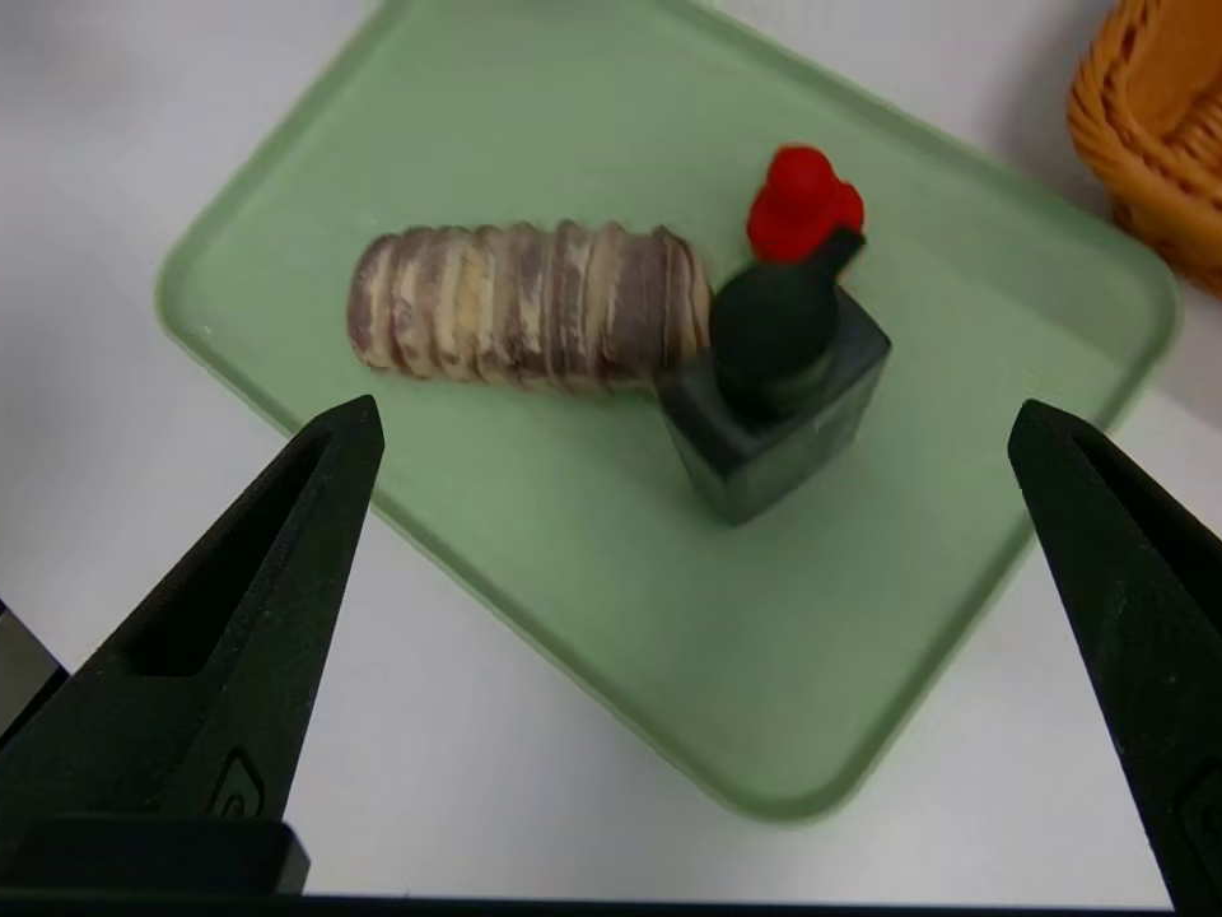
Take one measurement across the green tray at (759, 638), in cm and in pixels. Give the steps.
True size: about 38.3 cm
Edges: (319, 80), (1005, 576)
Size in the image = sqrt((1005 - 319)^2 + (576 - 80)^2) = 847 px
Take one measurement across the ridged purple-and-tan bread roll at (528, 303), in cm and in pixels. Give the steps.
True size: about 6.3 cm
Edges: (524, 383), (532, 226)
Size in the image = sqrt((532 - 524)^2 + (383 - 226)^2) = 157 px
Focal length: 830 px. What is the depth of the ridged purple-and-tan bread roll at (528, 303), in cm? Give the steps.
Depth = focal length * true size / size in the image = 830 * 6.3 / 157 = 33.3 cm
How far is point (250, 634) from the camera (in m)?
0.08
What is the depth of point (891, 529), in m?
0.32
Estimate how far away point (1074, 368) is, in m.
0.32
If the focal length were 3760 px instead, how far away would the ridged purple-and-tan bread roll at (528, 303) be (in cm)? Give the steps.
Depth = focal length * true size / size in the image = 3760 * 6.3 / 157 = 150.9 cm
